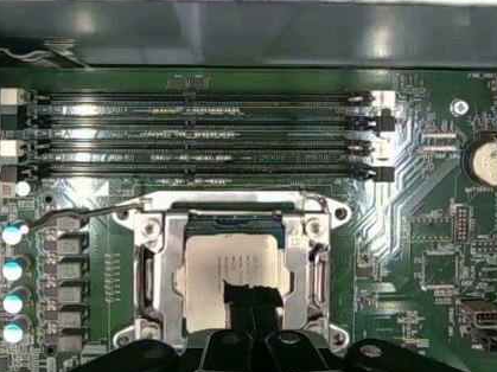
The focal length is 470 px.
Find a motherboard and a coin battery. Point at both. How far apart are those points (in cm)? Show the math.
Motherboard: pixel (414, 193), depth ~ 20.9 cm
Coin battery: pixel (494, 160), depth ~ 20.4 cm
Difference in the image plane ~ 3.6 cm
Depth difference = 20.9 - 20.4 = 0.5 cm
Straight-line distance = sqrt(difference in the image plane**2 + depth difference**2) = sqrt(3.6**2 + 0.5**2) = 3.6 cm
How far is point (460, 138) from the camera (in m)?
0.21
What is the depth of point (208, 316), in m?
0.20
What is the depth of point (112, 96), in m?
0.20
